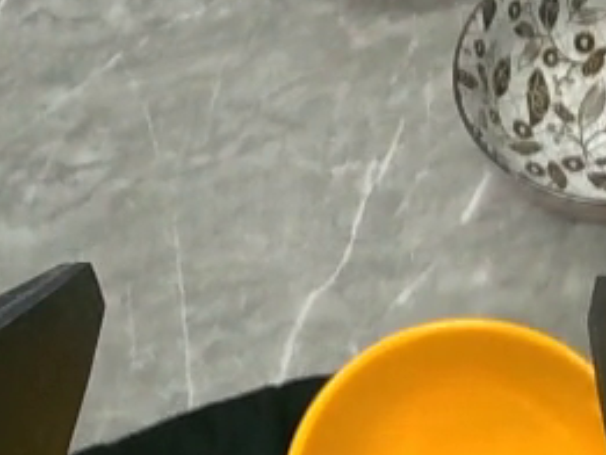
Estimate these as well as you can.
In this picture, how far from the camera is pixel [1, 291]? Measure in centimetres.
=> Approximately 41.1 centimetres
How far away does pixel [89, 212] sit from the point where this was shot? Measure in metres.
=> Approximately 0.417 metres
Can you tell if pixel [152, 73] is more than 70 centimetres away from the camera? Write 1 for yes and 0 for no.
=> 0
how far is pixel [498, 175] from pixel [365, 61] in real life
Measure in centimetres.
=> Approximately 8.7 centimetres
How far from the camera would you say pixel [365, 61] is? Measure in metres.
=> Approximately 0.419 metres
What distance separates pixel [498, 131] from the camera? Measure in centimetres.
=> Approximately 35.3 centimetres
